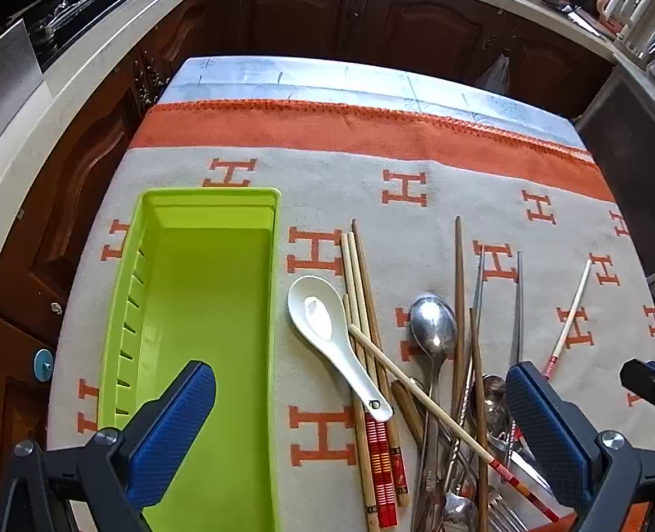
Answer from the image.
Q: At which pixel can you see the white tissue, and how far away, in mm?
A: This image doesn't seem to have a white tissue in it.
Q: Say the depth of point (562,321). (Unit: mm)
A: 284 mm or so.
Q: What's the 3D distance point (128,206) to point (167,225), in mm?
A: 59 mm
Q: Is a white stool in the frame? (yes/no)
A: no
